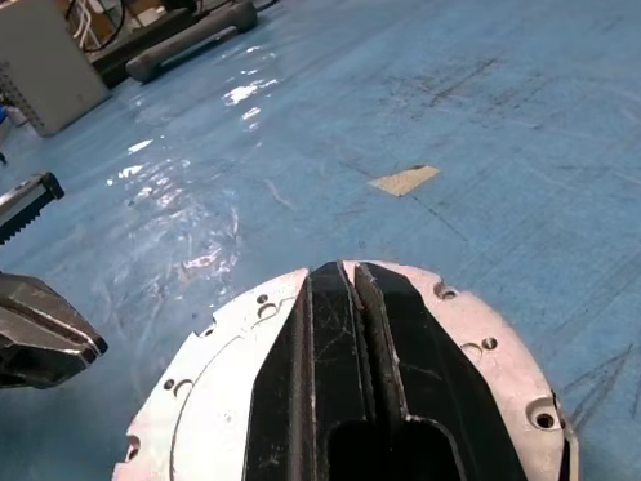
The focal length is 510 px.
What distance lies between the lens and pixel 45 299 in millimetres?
141

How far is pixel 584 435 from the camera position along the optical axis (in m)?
0.125

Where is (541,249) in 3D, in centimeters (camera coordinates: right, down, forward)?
(7.3, 0.3, 17.3)

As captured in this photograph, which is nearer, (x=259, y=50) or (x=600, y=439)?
(x=600, y=439)

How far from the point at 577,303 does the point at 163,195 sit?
0.921 ft

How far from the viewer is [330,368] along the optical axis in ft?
0.220

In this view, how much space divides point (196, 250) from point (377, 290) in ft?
0.660

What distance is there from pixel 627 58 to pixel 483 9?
162 millimetres

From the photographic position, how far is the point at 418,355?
0.070 meters

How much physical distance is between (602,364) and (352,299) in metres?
0.088

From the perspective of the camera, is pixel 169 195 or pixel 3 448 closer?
pixel 3 448

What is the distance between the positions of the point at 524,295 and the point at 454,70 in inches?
7.78

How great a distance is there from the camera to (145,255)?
0.290 metres

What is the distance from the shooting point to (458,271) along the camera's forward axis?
0.181 meters

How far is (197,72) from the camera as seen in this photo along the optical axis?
0.623 meters

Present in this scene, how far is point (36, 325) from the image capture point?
13.3 cm

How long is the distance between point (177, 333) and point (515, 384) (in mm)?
158

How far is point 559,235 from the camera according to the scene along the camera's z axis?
0.575 feet

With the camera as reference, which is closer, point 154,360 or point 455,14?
point 154,360

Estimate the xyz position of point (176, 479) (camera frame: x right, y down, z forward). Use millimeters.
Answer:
(-28, 46, 97)

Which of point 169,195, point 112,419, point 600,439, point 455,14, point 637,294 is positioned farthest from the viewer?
point 455,14

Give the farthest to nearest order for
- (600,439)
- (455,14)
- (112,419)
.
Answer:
(455,14) → (112,419) → (600,439)

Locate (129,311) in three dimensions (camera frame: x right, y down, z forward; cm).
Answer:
(-9.5, 3.6, 25.0)
